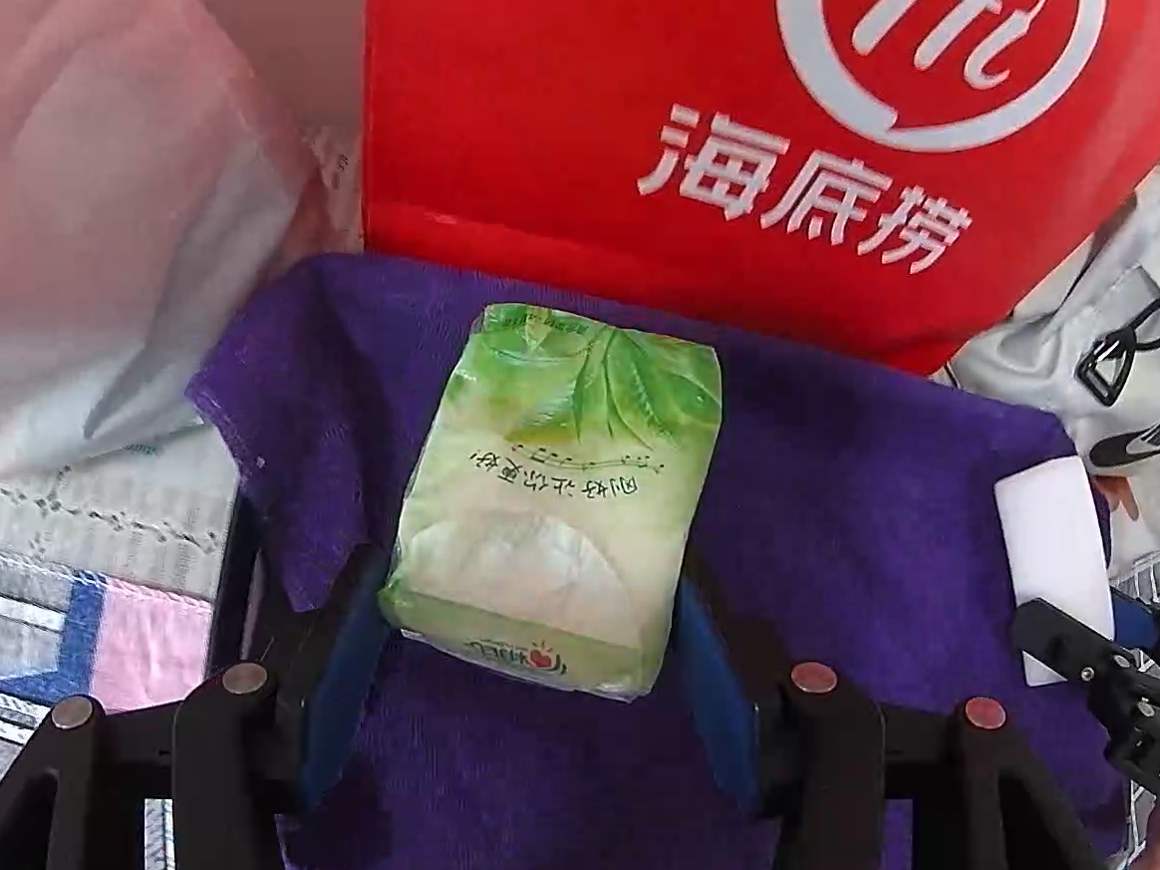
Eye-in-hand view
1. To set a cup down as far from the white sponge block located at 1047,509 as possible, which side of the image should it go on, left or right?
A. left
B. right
A. left
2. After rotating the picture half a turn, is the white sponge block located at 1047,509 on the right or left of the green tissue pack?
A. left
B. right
A. left
